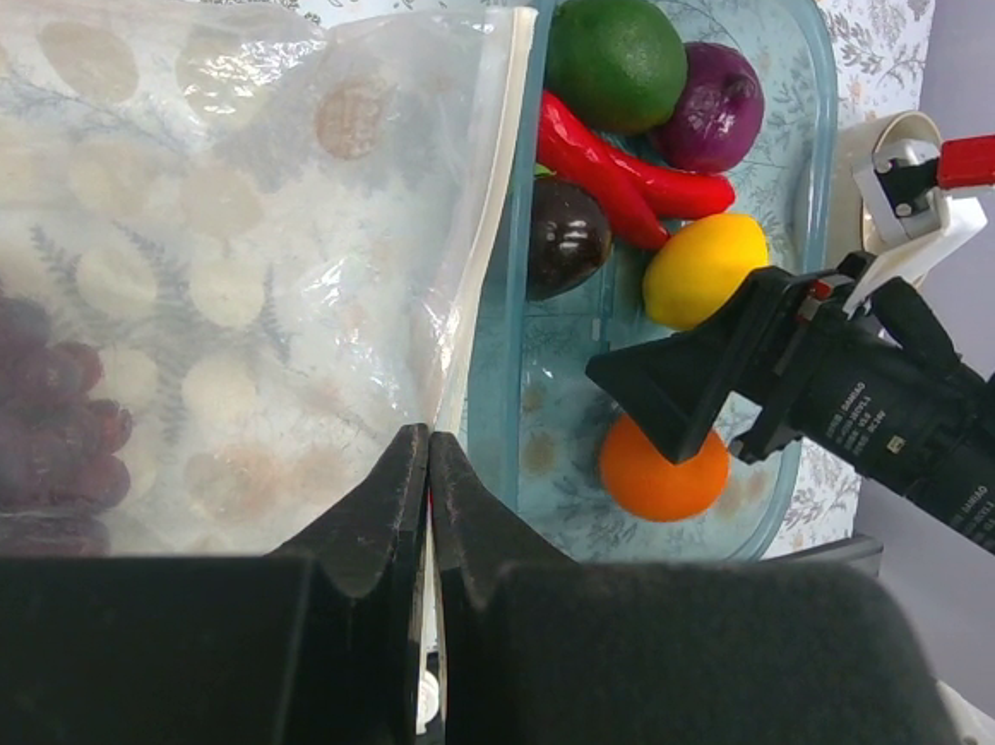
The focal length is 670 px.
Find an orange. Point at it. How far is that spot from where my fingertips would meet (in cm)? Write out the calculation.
Where the fingertips would meet: at (427, 445), depth ≈ 14.9 cm
Orange: at (661, 490), depth ≈ 39.6 cm
Ahead = object depth − fingertip depth = 39.6 − 14.9 = 24.7 cm
Right of the fingertips ≈ 13.6 cm
Down from the fingertips ≈ 5.7 cm
Total distance = √(ahead² + right² + down²) = √(24.7² + 13.6² + 5.7²) = 28.8 cm
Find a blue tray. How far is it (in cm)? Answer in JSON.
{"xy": [540, 418], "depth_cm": 41.6}
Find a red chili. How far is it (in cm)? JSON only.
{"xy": [571, 151], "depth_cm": 35.1}
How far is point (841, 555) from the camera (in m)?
0.671
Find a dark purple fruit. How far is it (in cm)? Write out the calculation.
Pixel: (571, 228)
Edges: (570, 184), (570, 288)
Size in pixels = 288 − 184 = 104 px
Actual size ≈ 5.2 cm
Distance from the camera = focal length × actual size / size in pixels = 670 × 5.2 / 104 = 33.5 cm
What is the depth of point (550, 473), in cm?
42.7
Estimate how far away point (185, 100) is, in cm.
28.1
